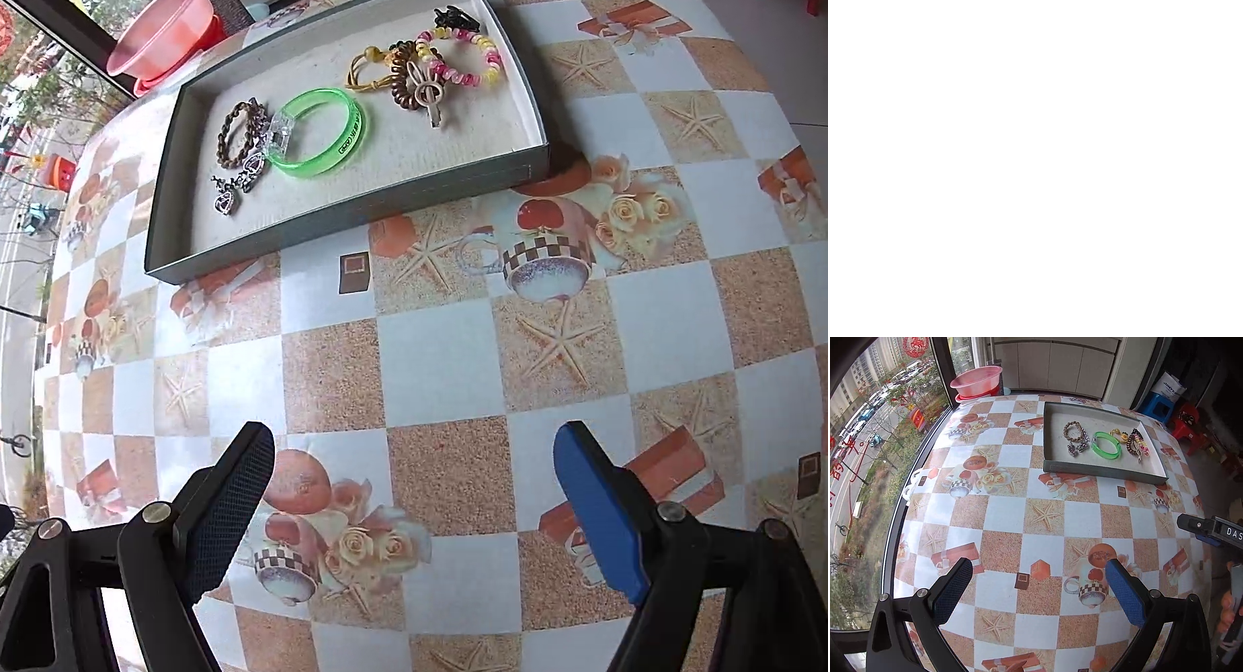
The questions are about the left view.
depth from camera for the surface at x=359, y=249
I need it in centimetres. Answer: about 25.1 centimetres
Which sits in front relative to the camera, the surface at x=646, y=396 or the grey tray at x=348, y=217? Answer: the surface at x=646, y=396
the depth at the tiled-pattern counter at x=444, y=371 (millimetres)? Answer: about 222 millimetres
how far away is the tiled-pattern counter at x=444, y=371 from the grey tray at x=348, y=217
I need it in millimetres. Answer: about 107 millimetres
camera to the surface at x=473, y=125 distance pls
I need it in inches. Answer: about 9.5 inches
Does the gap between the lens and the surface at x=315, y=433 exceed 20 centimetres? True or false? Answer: true
